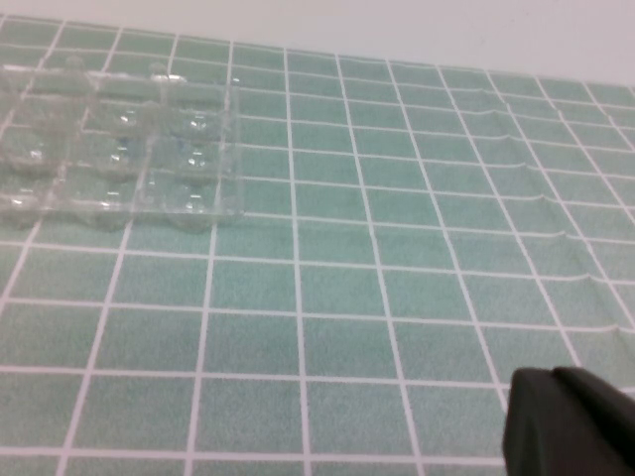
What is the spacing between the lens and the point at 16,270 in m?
0.320

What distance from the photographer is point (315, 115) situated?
0.487 m

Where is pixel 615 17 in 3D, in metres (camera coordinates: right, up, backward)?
(0.281, 0.219, -0.568)

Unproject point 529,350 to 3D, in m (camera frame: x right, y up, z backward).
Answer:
(0.118, -0.055, -0.335)

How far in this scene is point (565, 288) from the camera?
0.377 meters

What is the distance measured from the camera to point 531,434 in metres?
0.097

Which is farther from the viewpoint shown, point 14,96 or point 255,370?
point 14,96

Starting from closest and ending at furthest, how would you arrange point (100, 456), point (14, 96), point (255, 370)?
1. point (100, 456)
2. point (255, 370)
3. point (14, 96)

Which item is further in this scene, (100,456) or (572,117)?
(572,117)

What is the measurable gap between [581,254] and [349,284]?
167 millimetres

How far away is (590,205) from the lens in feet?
1.469

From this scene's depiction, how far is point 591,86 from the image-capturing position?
23.80 inches

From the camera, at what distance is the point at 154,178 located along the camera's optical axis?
1.292 feet

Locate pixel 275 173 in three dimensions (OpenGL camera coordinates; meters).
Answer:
(-0.028, 0.055, -0.421)

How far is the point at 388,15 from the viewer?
560 mm

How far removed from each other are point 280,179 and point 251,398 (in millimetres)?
176

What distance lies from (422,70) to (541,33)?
4.66 inches

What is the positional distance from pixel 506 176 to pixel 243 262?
0.228m

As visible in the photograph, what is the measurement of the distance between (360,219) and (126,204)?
148 mm

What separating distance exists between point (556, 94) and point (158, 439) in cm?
49.1

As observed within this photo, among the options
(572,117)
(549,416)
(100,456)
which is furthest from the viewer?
(572,117)

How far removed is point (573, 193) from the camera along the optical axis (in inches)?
17.99
